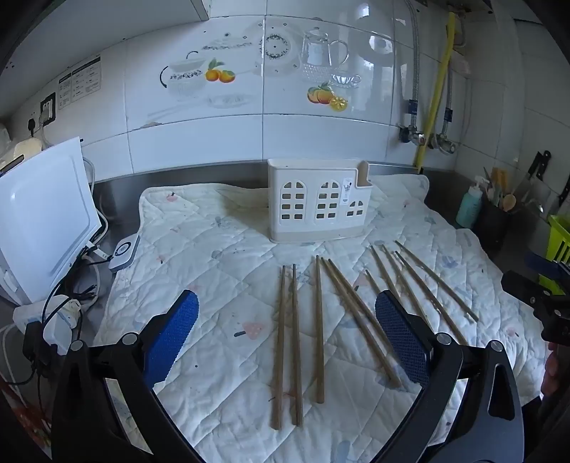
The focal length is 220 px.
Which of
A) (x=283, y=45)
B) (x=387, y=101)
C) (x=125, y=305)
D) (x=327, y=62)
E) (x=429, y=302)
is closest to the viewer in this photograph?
(x=125, y=305)

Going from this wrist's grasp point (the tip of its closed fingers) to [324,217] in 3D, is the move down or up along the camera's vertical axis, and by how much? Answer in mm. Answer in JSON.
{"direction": "up", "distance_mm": 58}

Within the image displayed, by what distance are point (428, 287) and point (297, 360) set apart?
0.817 feet

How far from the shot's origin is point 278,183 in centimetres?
34.8

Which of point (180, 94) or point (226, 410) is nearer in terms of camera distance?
point (226, 410)

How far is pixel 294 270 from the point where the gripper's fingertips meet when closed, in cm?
20.8

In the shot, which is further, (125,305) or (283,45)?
(283,45)

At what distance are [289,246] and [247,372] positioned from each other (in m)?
0.240

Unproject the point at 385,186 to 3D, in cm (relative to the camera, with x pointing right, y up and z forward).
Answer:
(26.5, 11.7, 54.3)

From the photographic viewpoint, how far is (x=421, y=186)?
1.846 ft

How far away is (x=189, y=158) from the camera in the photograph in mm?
457

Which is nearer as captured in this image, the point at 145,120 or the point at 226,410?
the point at 226,410

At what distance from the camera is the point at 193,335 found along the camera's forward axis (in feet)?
0.752

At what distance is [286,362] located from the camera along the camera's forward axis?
0.694ft

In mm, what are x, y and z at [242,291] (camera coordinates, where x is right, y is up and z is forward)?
(-63, -87, 300)

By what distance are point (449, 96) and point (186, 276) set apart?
78.9 cm

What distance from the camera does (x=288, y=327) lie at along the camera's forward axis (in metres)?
0.253

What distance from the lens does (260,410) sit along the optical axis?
160mm

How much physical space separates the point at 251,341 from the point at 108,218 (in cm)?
52.8

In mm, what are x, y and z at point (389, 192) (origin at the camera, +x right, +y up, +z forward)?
(285, 103, 555)

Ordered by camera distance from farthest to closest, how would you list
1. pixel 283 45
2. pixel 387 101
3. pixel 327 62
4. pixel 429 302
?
pixel 387 101 > pixel 327 62 > pixel 283 45 > pixel 429 302

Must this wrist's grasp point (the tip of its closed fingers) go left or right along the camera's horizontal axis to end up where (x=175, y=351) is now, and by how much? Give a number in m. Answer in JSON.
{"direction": "left", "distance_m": 0.049}

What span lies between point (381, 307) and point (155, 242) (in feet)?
1.400

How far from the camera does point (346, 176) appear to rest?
1.169 ft

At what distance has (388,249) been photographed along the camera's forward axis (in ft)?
1.297

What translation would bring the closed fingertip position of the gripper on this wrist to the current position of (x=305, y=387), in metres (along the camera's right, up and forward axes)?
(0.019, -0.129, 0.055)

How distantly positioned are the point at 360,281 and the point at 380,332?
0.315 feet
